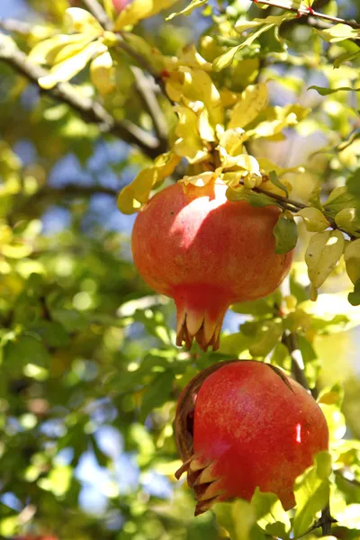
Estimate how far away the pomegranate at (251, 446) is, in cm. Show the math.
Opposite edges: (246, 359), (246, 500)
Actual size ≈ 6.7 cm
Apparent size = 500 - 359 = 141 px
Focal length ≈ 1680 px
Depth = focal length · actual size / apparent size = 1680 · 6.7 / 141 = 79.8 cm
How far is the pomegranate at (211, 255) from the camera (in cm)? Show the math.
Opposite edges: (213, 181), (213, 349)
Actual size ≈ 8.3 cm
Apparent size = 349 - 181 = 168 px
Depth = focal length · actual size / apparent size = 1680 · 8.3 / 168 = 83.0 cm
